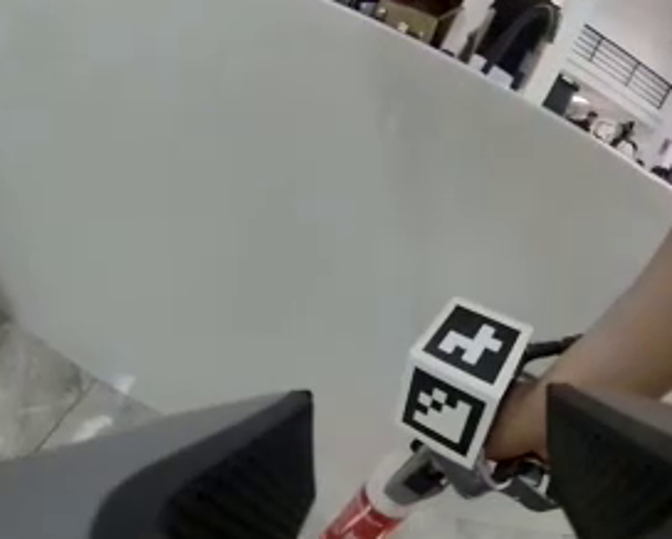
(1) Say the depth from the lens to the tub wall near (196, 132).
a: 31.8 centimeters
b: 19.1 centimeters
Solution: a: 31.8 centimeters
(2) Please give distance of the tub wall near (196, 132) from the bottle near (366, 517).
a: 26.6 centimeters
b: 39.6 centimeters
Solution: b: 39.6 centimeters
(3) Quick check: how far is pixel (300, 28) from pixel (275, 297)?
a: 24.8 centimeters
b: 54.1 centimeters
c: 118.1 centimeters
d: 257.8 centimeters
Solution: a: 24.8 centimeters
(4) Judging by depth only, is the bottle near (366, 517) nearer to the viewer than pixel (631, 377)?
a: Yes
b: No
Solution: b: No
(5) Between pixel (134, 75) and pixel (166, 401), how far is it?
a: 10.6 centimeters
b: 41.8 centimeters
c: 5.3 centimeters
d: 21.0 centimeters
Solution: b: 41.8 centimeters
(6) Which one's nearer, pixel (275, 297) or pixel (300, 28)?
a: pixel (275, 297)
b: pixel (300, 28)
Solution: b: pixel (300, 28)
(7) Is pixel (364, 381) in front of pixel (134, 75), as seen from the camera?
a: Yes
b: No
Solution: b: No
